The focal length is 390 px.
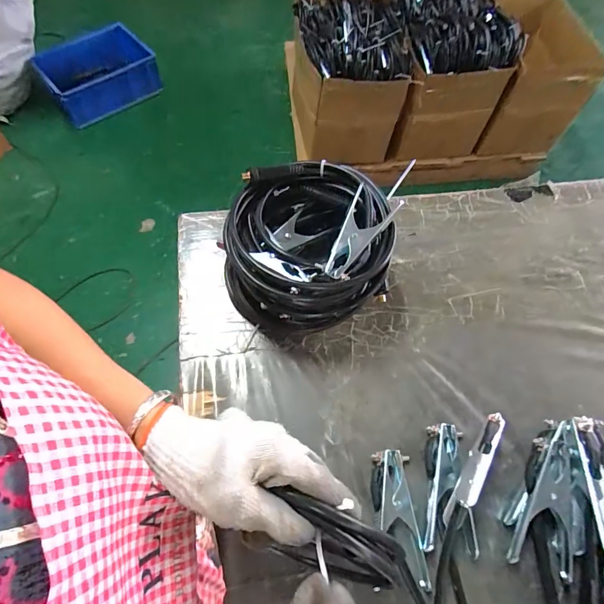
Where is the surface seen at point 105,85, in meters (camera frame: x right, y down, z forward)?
(-0.903, -0.993, 1.796)

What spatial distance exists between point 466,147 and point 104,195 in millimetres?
1494

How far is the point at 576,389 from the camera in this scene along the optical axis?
0.518 m

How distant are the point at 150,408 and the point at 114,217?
5.280 feet

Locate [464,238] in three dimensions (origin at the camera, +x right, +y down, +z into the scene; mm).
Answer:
(252, -98, 626)

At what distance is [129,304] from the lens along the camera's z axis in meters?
1.375

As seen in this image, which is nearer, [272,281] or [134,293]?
[272,281]

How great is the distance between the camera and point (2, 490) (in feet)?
0.539

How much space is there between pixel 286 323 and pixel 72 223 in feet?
5.006

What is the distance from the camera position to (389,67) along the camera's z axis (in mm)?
1219

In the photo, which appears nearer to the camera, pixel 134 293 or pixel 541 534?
pixel 541 534

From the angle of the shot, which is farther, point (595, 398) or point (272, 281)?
point (595, 398)

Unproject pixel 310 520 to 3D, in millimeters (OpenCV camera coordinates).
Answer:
(5, 153, 274)

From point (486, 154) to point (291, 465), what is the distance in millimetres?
1562

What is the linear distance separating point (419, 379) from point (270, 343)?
0.200m

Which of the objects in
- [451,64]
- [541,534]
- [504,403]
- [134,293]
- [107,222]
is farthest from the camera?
[107,222]

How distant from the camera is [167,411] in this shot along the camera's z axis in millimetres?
279

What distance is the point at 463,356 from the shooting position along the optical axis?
1.740 ft

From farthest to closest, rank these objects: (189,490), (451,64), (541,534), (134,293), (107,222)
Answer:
(107,222) > (134,293) > (451,64) > (541,534) > (189,490)

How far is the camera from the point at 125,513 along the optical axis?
0.755ft

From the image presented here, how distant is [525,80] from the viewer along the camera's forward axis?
137.3 cm

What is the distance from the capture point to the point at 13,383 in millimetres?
193

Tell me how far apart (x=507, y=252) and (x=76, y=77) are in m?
2.033
